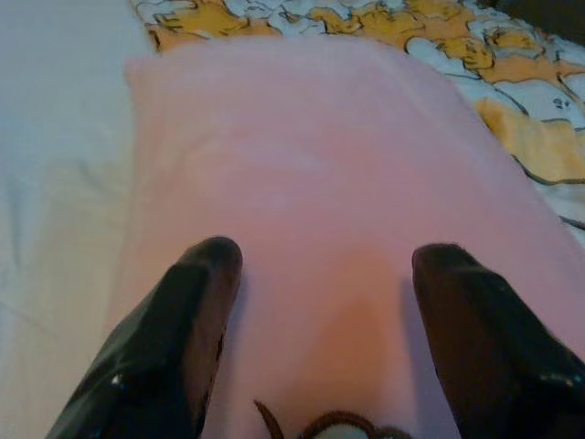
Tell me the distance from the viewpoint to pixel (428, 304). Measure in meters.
Roughly 0.10 m from the viewpoint.
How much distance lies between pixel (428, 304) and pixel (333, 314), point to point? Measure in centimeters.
It comes to 3 cm.
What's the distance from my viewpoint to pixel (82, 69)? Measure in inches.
Its depth is about 18 in.
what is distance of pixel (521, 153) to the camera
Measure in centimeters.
Its depth is about 34 cm.
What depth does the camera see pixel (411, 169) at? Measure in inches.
Estimated at 7 in.
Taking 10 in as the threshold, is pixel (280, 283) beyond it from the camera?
no
